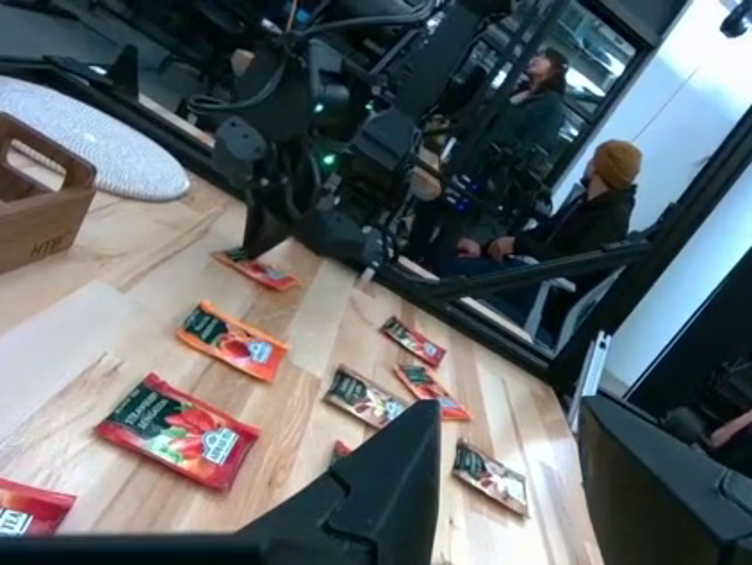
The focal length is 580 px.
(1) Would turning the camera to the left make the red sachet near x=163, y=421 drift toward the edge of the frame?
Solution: No
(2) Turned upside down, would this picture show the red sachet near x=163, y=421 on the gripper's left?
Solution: No
